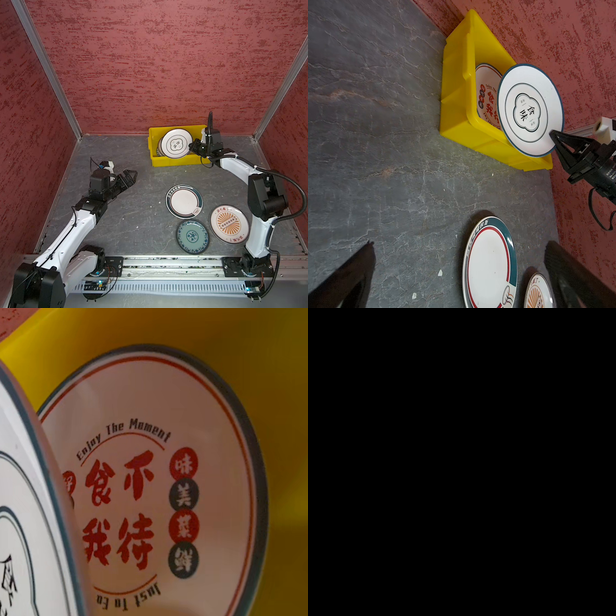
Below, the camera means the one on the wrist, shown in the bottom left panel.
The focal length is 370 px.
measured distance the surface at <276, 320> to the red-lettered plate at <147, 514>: 14 cm
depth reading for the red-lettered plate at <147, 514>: 22 cm
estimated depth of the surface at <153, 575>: 21 cm
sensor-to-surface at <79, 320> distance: 24 cm
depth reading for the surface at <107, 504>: 24 cm
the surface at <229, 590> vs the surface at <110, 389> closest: The surface at <229, 590>
